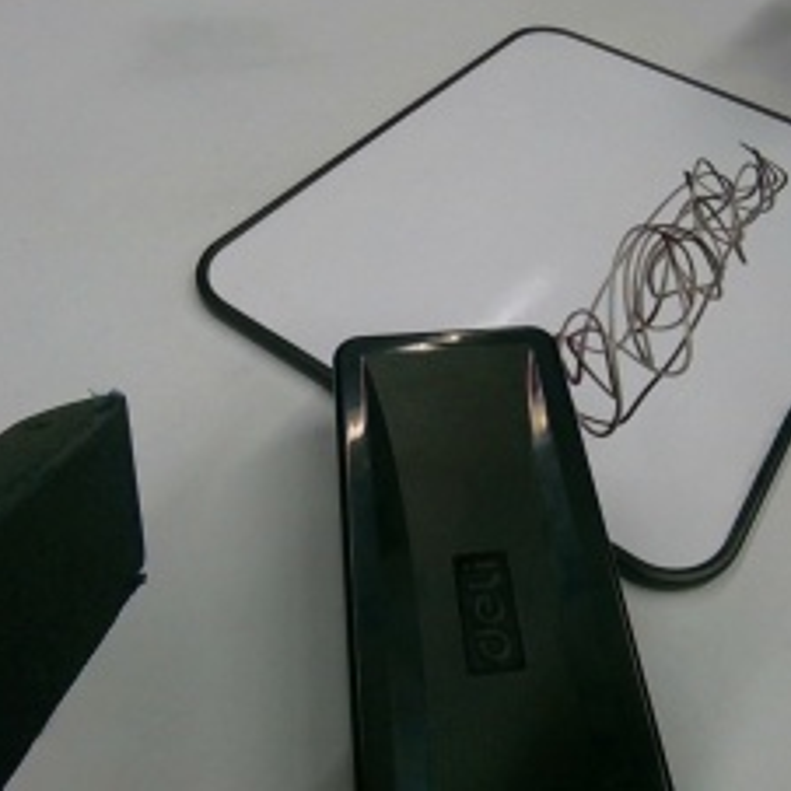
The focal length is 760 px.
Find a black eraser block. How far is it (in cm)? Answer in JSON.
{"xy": [495, 677], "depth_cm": 12.6}
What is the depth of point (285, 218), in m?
0.238
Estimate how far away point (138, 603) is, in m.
0.161
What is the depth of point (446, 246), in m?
0.235
